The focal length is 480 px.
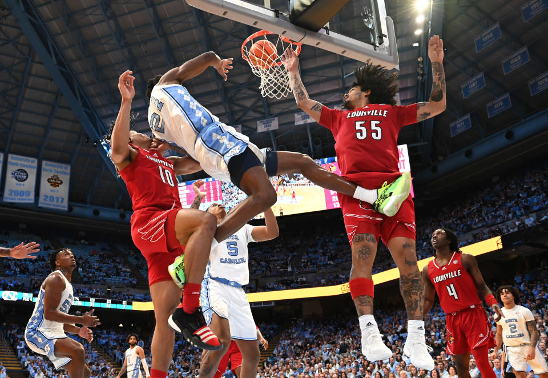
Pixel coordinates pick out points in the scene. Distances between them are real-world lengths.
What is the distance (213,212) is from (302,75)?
1775 centimetres

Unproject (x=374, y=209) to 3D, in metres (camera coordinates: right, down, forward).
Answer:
(0.91, 0.19, 4.28)

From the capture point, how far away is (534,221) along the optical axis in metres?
20.3

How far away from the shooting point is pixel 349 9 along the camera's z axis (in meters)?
15.8

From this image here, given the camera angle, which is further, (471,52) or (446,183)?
(446,183)

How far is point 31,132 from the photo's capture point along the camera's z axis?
25484 mm

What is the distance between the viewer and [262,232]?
6.34 meters

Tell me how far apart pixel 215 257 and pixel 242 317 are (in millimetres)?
855

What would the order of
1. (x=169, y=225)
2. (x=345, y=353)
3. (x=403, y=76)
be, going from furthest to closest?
(x=403, y=76) → (x=345, y=353) → (x=169, y=225)

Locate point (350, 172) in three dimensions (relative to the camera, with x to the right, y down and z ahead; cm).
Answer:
(73, -16, 455)

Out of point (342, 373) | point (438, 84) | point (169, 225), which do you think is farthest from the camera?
point (342, 373)

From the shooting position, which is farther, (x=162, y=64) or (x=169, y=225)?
(x=162, y=64)

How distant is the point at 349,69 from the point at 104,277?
1942cm

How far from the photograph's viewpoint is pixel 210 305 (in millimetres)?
5668

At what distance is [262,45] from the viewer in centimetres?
1041

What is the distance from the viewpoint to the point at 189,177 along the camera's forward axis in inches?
1116

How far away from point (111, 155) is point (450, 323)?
4.50 m

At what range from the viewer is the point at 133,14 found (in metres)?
20.4

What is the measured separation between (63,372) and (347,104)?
2195 cm

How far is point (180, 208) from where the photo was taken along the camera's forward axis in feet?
14.2

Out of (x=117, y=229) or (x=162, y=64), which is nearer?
(x=162, y=64)

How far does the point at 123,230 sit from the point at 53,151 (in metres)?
7.99

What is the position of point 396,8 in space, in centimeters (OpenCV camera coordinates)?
(496, -729, 1928)
